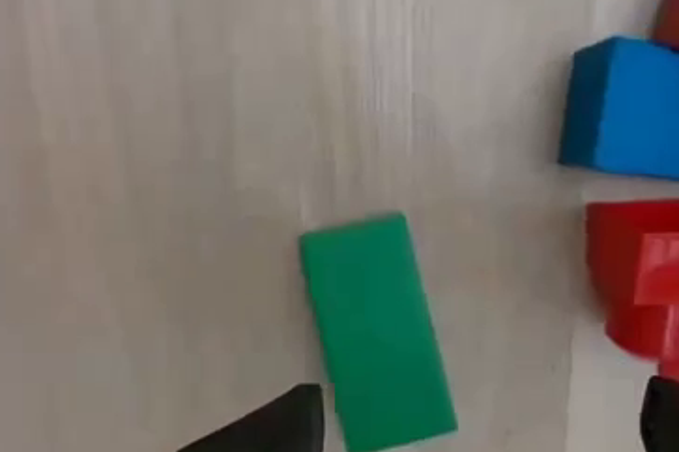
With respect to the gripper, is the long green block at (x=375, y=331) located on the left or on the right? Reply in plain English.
To bring the tool in line with the long green block at (x=375, y=331), nudge it left.

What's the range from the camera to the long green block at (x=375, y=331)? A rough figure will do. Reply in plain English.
The long green block at (x=375, y=331) has a depth from the camera of 15 cm.

